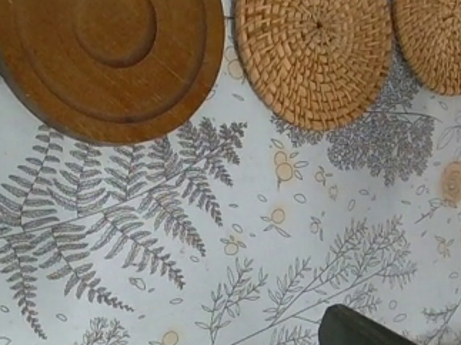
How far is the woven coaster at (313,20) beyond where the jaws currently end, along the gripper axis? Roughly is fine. 20 centimetres
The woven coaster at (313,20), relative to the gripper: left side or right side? right
